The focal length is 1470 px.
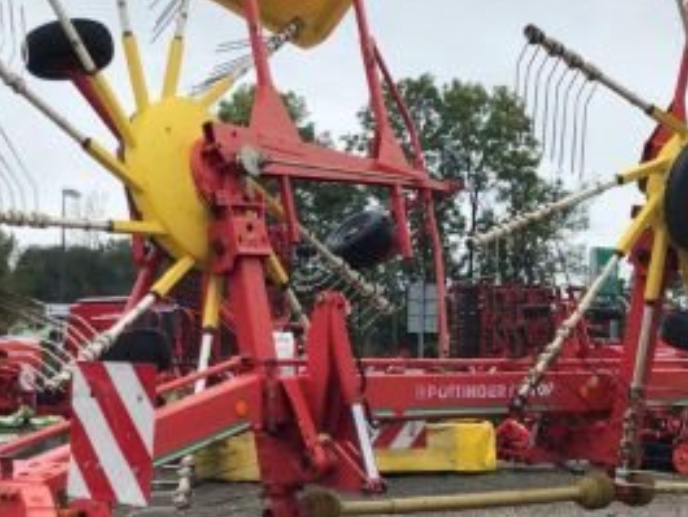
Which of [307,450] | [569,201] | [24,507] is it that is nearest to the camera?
[24,507]

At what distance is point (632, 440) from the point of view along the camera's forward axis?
6.72 m

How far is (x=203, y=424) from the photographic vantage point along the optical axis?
17.4 feet

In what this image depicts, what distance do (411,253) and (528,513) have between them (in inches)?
287

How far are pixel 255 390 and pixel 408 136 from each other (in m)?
2.00

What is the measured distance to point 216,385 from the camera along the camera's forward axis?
5601 mm

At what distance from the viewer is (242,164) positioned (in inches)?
244

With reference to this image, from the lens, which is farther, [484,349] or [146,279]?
[484,349]

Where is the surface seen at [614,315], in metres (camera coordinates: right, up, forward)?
(1.84, -0.39, 10.08)

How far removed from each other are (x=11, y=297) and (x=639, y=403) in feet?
9.34

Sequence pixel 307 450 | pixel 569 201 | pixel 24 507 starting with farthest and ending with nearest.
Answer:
pixel 569 201 > pixel 307 450 > pixel 24 507

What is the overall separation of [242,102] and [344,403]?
405 centimetres

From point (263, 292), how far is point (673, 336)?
1.71 m

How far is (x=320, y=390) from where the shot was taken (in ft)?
18.5

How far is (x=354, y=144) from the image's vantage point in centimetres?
763

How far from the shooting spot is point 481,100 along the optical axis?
7877mm

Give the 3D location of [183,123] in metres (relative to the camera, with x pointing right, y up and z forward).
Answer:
(-0.69, 0.58, 6.37)

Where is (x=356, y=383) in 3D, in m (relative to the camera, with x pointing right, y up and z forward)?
(0.05, -0.48, 5.62)

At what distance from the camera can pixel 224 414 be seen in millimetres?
5404

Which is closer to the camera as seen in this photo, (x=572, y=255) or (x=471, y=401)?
(x=471, y=401)

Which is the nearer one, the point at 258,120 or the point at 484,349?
the point at 258,120

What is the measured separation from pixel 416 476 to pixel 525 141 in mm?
9995

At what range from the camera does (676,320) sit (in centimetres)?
613
